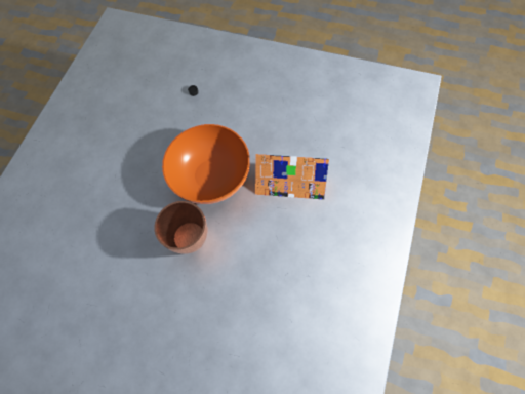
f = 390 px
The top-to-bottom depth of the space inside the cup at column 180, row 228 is 72 millimetres.
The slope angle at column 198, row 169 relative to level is 3 degrees.
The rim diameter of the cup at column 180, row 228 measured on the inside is 82 millimetres.
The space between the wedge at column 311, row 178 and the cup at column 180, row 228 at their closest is 116 millimetres.
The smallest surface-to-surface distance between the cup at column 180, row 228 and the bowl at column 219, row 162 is 8 millimetres.
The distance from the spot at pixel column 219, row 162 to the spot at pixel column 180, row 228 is 155 millimetres.
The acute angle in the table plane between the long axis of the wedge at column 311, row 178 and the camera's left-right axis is 6 degrees.
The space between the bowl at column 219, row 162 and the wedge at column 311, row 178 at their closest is 11 millimetres.
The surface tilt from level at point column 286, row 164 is 55 degrees.
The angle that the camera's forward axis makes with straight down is 23 degrees.
